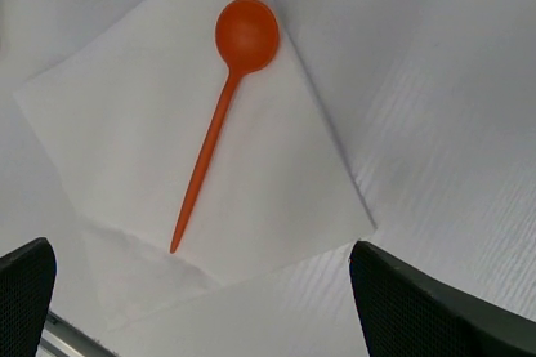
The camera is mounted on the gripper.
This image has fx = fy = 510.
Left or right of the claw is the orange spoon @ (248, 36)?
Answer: Right.
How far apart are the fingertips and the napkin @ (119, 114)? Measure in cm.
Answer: About 23.2cm.
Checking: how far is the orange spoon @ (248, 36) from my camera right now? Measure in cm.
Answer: About 29.7cm.
